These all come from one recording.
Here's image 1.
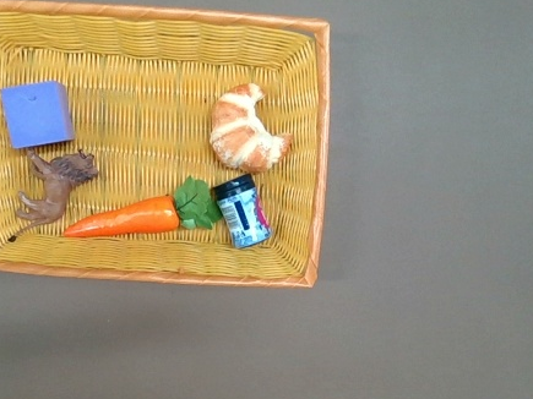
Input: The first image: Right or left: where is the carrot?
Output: left
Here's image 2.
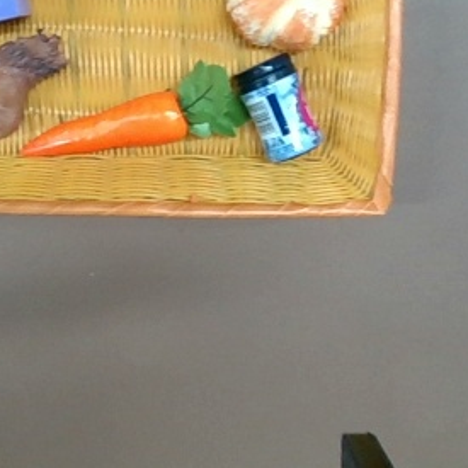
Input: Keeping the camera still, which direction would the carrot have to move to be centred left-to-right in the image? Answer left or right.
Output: right
